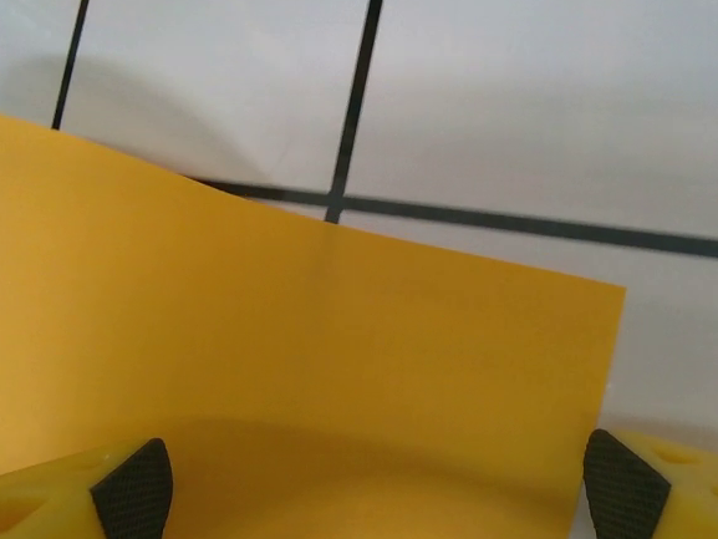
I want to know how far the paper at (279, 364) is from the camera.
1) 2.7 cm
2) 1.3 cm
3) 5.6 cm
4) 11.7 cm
4)
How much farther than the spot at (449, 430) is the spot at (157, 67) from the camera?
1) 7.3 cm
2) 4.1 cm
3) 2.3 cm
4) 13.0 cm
2)
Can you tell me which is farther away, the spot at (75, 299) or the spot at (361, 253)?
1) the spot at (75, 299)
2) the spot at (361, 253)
1)
